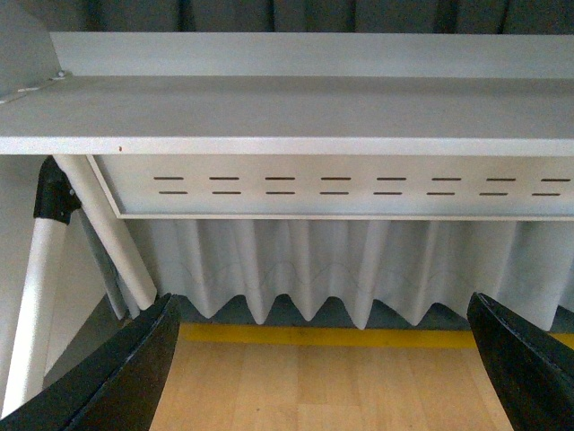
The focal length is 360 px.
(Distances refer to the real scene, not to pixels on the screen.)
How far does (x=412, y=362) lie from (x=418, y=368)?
0.016m

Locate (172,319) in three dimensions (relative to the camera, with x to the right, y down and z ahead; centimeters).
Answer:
(-3.0, 2.6, 9.4)

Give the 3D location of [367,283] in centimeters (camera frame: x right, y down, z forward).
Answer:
(15.7, 12.2, 69.7)

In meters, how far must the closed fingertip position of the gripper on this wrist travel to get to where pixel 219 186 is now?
0.431

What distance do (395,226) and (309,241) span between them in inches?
7.32

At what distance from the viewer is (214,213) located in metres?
0.560

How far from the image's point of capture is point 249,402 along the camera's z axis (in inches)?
26.29

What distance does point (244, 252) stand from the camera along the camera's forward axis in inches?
26.18

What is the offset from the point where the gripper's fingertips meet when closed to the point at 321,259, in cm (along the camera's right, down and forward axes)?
(6.1, 5.7, 61.8)

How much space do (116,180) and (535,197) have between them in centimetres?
60.9

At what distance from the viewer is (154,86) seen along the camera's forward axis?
1.671 ft

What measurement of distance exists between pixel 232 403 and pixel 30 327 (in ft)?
1.238

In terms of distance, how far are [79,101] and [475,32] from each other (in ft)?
1.857

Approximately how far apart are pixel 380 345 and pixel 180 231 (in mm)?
482

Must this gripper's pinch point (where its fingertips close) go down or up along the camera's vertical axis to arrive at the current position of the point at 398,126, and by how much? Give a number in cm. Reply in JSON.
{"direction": "up", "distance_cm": 12.4}

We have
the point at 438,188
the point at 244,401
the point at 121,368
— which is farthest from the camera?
the point at 244,401

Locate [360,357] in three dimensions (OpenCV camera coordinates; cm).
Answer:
(15.3, 28.5, 74.4)

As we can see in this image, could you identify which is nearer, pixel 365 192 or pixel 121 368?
pixel 121 368

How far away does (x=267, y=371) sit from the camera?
72.4cm

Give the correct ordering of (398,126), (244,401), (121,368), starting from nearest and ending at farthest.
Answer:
1. (121,368)
2. (398,126)
3. (244,401)

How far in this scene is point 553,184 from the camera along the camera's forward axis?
520mm

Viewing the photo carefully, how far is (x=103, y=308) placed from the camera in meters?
0.704

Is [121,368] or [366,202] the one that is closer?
[121,368]

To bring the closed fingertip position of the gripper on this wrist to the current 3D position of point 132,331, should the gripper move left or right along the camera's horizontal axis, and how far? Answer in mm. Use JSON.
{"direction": "left", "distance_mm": 44}

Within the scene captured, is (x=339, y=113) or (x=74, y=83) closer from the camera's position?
(x=339, y=113)

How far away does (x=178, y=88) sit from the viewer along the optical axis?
501 millimetres

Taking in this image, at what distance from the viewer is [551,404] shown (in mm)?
71
